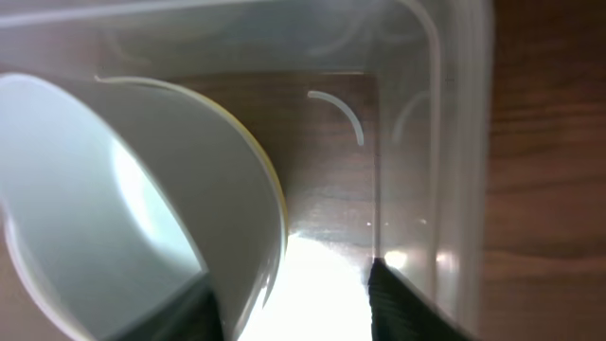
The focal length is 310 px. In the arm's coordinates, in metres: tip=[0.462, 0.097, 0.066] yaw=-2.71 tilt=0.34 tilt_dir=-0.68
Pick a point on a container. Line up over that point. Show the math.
Container: pixel (350, 79)
Going straight down, the gripper lands at: (321, 217)
Error right in the image ≈ 0.013 m
Error up in the image ≈ 0.072 m
Image right, in the arm's axes = (cos(yaw), sin(yaw)) = (cos(-2.71), sin(-2.71)) = (-0.908, -0.418)
Image up, in the arm's axes = (-sin(yaw), cos(yaw)) = (0.418, -0.908)
Move = error right * image right + error up * image up = 0.013 * (-0.908, -0.418) + 0.072 * (0.418, -0.908) = (0.018, -0.071) m
Goal = tip + move = (0.462, 0.097) + (0.018, -0.071) = (0.480, 0.026) m
Length of the move = sqrt(0.018^2 + (-0.071)^2) = 0.073 m
Lined up to begin with (within 0.02 m)? 0.073 >= 0.02, so no
